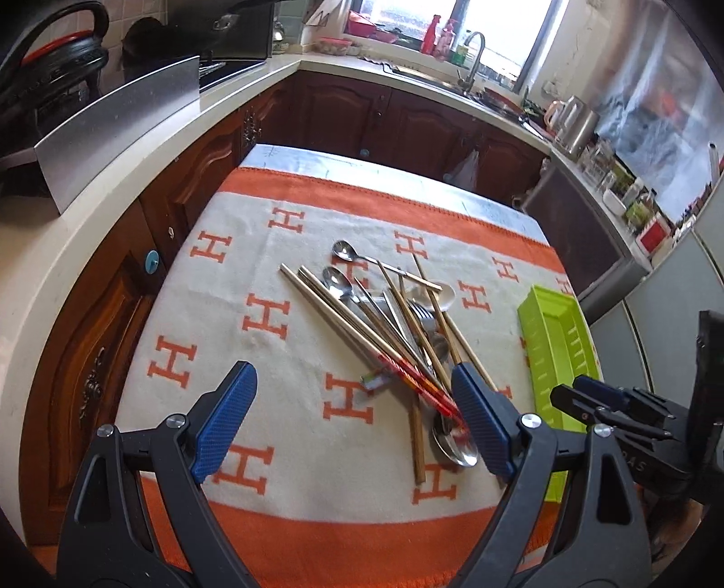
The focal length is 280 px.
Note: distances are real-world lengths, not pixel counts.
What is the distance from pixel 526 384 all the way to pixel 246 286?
35.6 cm

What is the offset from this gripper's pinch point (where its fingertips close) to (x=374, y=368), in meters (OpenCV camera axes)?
(0.020, 0.048, 0.133)

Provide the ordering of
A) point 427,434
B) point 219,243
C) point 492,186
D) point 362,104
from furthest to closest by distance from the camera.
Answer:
point 492,186, point 362,104, point 219,243, point 427,434

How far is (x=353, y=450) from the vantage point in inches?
8.32

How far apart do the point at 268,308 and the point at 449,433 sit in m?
0.219

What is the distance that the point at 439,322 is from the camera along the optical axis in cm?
30.0

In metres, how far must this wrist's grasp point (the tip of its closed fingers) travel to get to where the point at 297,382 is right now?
0.131

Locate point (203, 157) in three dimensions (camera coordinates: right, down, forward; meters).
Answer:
(-0.279, -0.234, 0.422)

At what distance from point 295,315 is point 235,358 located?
0.249ft

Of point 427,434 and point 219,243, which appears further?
point 219,243

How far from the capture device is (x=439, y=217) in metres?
0.445

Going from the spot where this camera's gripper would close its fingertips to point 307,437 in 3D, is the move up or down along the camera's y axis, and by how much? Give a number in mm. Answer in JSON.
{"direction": "down", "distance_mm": 96}

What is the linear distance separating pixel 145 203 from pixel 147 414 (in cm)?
27.2

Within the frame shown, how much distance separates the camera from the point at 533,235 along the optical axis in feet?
1.711

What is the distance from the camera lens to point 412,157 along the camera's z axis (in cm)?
102.1

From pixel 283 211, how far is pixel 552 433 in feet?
1.226

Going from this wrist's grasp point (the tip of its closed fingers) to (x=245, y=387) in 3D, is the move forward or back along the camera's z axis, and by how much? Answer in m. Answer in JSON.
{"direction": "back", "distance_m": 0.025}

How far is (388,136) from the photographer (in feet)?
3.145

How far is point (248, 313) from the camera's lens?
0.872ft

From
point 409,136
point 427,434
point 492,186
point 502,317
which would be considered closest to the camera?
point 427,434

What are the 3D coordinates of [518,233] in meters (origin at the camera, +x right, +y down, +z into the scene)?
(0.343, -0.106, 0.505)

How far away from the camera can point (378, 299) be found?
31.1 cm

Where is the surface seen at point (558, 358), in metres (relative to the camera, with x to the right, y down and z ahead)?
(0.302, 0.110, 0.322)

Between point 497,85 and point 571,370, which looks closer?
point 571,370

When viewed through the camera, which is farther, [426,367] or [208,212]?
[208,212]

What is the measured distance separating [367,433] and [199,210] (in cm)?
48.8

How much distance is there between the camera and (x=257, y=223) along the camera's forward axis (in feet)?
1.123
